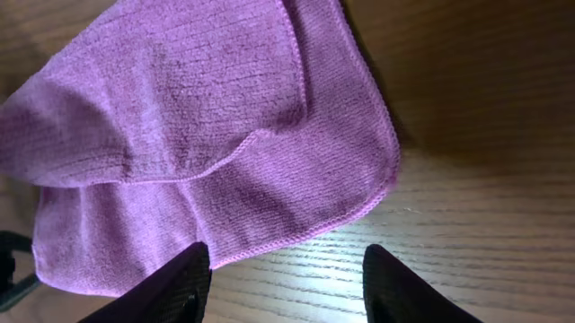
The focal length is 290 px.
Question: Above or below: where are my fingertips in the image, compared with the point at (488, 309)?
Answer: above

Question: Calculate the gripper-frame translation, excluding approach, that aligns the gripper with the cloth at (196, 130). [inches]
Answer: 2.1 left, 0.6 up

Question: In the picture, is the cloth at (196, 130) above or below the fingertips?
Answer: above

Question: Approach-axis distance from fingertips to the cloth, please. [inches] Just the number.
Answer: 3.8

